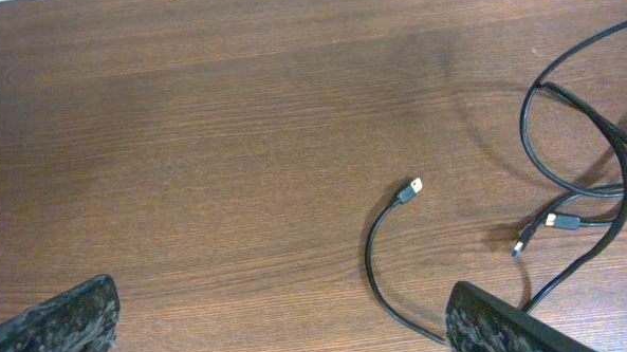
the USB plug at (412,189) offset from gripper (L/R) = right by 13.0 cm
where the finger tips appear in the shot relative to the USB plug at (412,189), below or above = below
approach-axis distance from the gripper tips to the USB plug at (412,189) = 24.7 cm
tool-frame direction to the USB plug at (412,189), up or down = down
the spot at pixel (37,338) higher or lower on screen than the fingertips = lower
